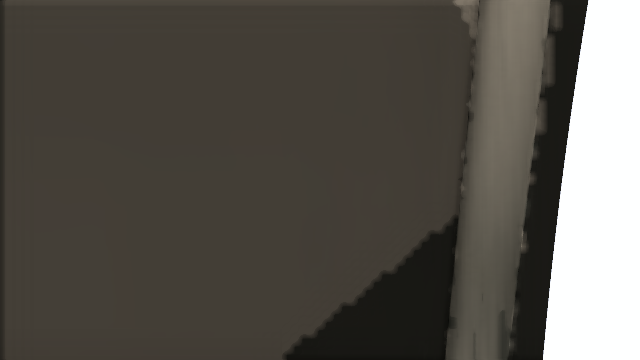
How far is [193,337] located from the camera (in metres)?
0.083

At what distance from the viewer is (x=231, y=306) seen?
0.093 m

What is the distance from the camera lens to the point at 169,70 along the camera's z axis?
2.76 inches

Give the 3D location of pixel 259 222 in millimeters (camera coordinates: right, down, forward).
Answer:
(-19, 13, 99)

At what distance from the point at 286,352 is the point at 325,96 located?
9.8 cm

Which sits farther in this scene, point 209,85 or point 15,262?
point 209,85

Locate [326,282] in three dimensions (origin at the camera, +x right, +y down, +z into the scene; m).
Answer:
(0.003, 0.045, 0.138)

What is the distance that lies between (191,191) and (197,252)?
0.053 feet

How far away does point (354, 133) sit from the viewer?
14.6 centimetres

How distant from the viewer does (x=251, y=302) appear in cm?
10.0

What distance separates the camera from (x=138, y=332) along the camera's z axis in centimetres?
7.0

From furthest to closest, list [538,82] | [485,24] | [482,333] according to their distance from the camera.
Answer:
[482,333] > [485,24] > [538,82]

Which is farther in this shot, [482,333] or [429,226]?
[482,333]

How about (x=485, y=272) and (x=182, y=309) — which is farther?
(x=485, y=272)

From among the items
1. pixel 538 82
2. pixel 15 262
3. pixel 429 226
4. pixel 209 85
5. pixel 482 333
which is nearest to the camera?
pixel 15 262

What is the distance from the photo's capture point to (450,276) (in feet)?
1.297

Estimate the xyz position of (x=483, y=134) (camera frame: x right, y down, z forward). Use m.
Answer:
(0.196, -0.054, 0.378)

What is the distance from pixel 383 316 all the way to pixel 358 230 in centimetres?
7.9

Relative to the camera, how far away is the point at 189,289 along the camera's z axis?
3.16 inches

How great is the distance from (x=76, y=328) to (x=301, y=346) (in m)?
0.086

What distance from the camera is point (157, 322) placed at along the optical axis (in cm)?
7.4

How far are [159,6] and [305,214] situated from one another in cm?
7.8

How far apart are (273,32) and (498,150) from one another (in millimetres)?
354
